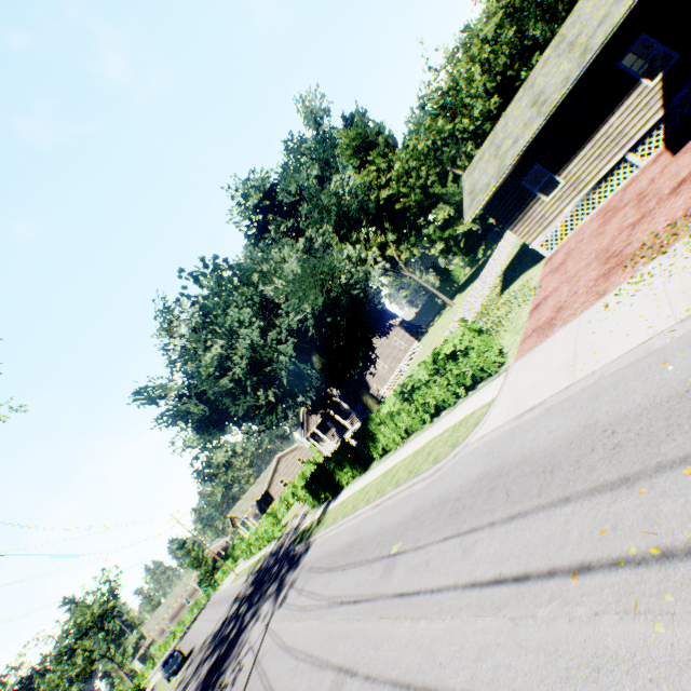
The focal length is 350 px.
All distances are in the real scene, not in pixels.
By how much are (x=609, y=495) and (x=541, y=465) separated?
1.75 meters

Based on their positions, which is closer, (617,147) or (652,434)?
(652,434)

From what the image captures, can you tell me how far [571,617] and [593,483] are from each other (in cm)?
189

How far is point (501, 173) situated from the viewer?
16281 millimetres

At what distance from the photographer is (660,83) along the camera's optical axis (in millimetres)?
13125

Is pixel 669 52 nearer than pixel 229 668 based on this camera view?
Yes

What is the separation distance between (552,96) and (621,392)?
1467 cm

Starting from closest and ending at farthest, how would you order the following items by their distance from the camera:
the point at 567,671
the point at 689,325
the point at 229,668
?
the point at 567,671 → the point at 689,325 → the point at 229,668

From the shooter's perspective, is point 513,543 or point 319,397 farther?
point 319,397

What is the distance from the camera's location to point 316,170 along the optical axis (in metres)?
56.7

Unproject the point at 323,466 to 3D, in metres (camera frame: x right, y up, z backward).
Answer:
(-1.43, -7.87, -22.38)

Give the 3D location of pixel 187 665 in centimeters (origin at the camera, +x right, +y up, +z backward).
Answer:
(-1318, -2668, -2880)

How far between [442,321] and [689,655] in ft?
144

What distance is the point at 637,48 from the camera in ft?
63.5

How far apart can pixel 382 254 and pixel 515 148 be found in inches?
1561

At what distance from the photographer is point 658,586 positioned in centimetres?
354

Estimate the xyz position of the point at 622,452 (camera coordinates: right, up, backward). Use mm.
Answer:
(4089, -1586, -5102)

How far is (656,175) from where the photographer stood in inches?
483

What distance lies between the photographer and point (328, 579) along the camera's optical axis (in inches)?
502

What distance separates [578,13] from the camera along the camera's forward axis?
52.0ft

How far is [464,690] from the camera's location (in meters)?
4.64

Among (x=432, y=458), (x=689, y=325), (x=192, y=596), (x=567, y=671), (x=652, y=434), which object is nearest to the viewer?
(x=567, y=671)

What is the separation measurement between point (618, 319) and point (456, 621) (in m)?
6.94
